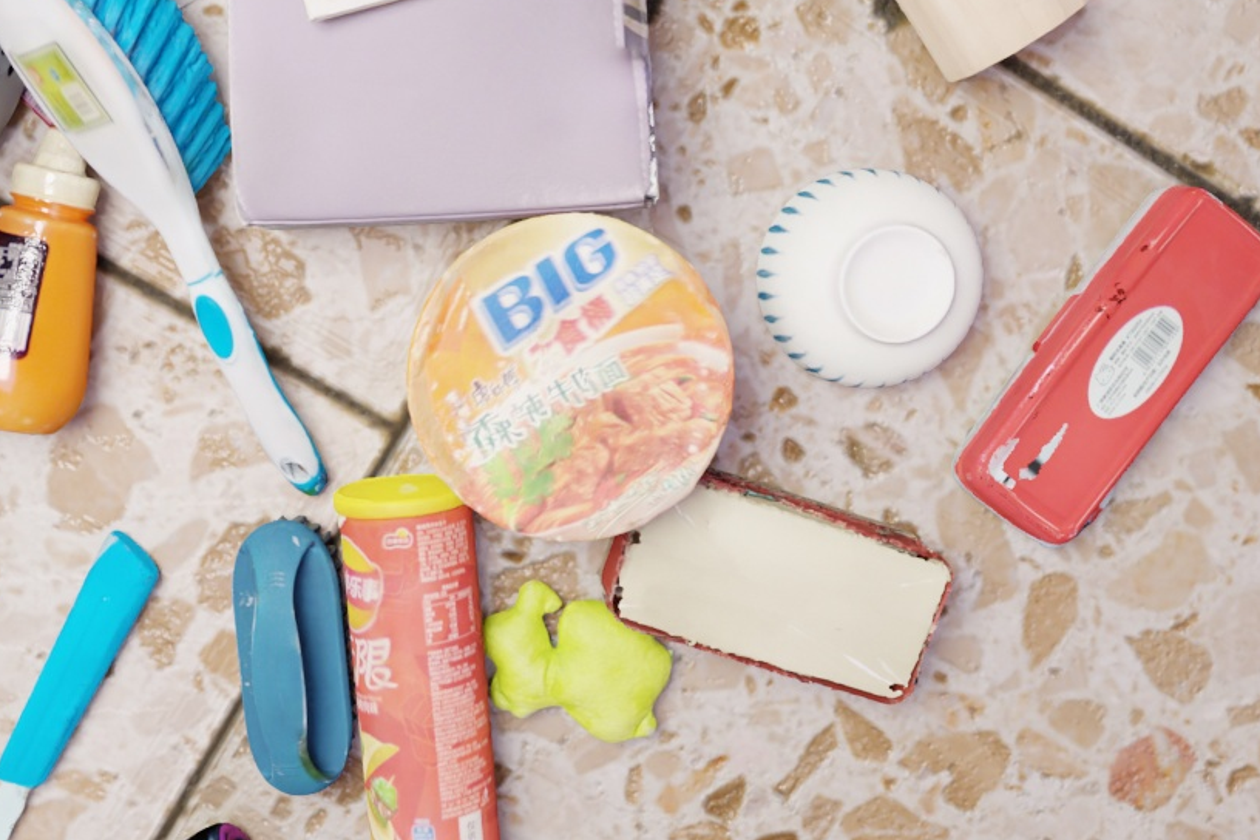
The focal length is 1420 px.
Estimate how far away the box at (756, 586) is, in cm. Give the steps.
Edges: (614, 540), (930, 640)
Real size across the view ~ 17.1 cm
Size in pixels = sqrt((930 - 614)**2 + (640 - 540)**2) = 331 px
Depth = focal length * real size / size in pixels = 1420 * 17.1 / 331 = 73.4 cm
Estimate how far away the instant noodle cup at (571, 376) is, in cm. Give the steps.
Edges: (407, 376), (734, 376)
Real size across the view ~ 16.0 cm
Size in pixels = 734 - 407 = 327 px
Depth = focal length * real size / size in pixels = 1420 * 16.0 / 327 = 69.5 cm
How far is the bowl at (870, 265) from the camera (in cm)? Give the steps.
Edges: (756, 277), (984, 277)
Real size across the view ~ 11.7 cm
Size in pixels = 984 - 756 = 228 px
Depth = focal length * real size / size in pixels = 1420 * 11.7 / 228 = 72.9 cm
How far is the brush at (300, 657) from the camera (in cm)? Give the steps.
Edges: (279, 519), (307, 794)
Real size across the view ~ 14.1 cm
Size in pixels = sqrt((307 - 279)**2 + (794 - 519)**2) = 276 px
Depth = focal length * real size / size in pixels = 1420 * 14.1 / 276 = 72.5 cm
